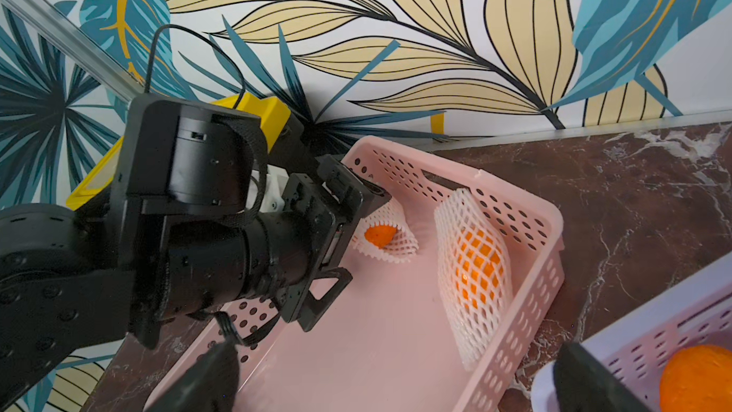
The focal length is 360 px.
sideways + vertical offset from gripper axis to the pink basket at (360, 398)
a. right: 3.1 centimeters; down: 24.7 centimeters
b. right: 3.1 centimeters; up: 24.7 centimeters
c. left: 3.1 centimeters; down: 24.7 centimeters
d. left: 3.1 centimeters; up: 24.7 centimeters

c

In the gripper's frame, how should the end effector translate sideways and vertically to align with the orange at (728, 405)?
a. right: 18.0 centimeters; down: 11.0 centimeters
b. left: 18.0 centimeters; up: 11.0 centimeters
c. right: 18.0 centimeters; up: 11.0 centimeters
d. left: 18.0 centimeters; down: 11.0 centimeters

a

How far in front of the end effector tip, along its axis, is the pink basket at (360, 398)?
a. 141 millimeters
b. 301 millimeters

a

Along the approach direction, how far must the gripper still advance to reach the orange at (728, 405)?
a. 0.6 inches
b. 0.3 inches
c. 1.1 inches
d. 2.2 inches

d

